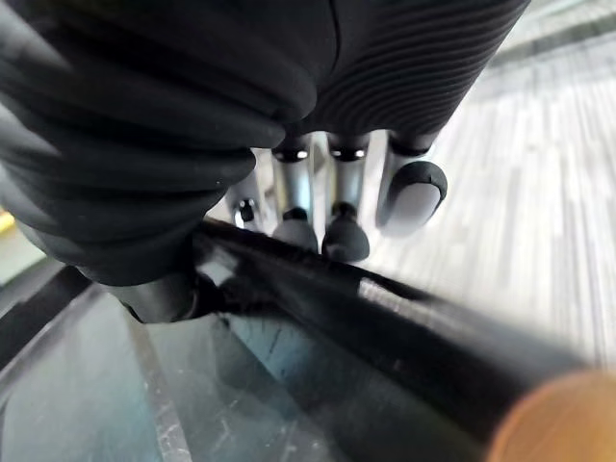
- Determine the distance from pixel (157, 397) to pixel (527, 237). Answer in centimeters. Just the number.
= 89.7
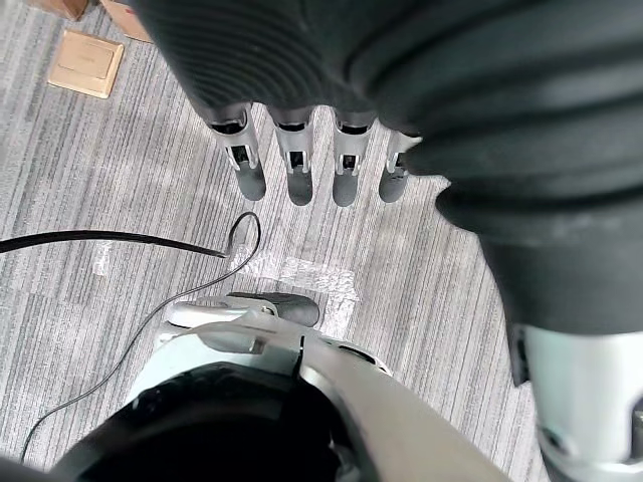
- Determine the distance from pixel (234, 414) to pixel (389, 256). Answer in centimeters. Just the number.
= 55.8
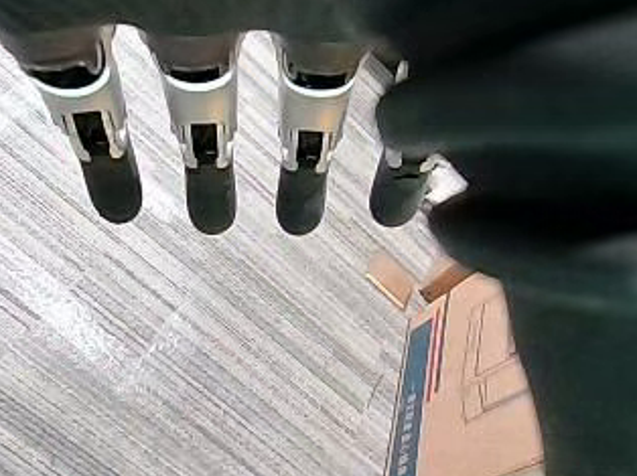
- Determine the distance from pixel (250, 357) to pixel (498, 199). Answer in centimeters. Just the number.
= 84.2
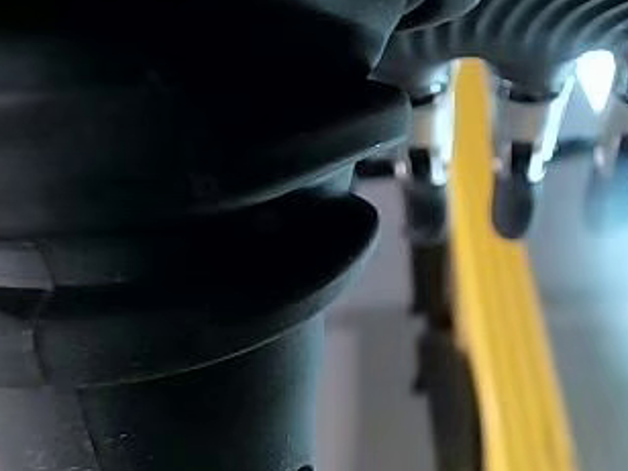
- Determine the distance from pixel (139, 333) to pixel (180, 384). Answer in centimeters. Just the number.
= 0.9
